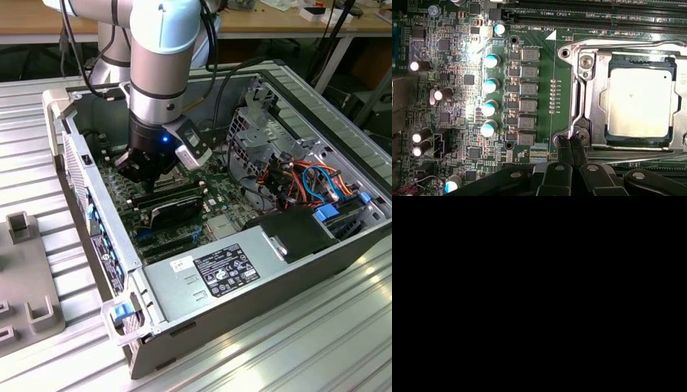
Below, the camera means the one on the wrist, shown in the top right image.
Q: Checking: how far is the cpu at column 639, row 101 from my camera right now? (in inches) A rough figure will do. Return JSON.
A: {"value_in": 6}
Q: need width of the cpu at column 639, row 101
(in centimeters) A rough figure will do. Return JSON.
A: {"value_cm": 4}
